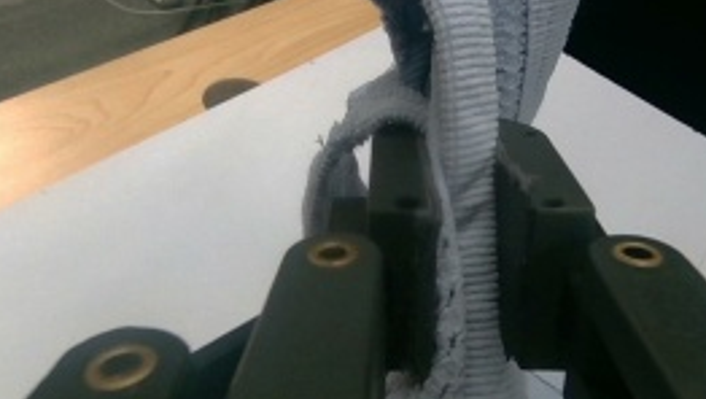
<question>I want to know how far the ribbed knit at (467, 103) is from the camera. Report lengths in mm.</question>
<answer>About 99 mm</answer>
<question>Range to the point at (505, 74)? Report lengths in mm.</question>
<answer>About 115 mm</answer>
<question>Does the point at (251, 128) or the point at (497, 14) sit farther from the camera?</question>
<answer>The point at (251, 128)</answer>
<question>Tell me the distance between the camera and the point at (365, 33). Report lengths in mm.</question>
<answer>About 473 mm</answer>
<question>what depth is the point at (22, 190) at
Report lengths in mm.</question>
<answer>About 347 mm</answer>
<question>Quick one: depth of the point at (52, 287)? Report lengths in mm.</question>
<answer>About 284 mm</answer>
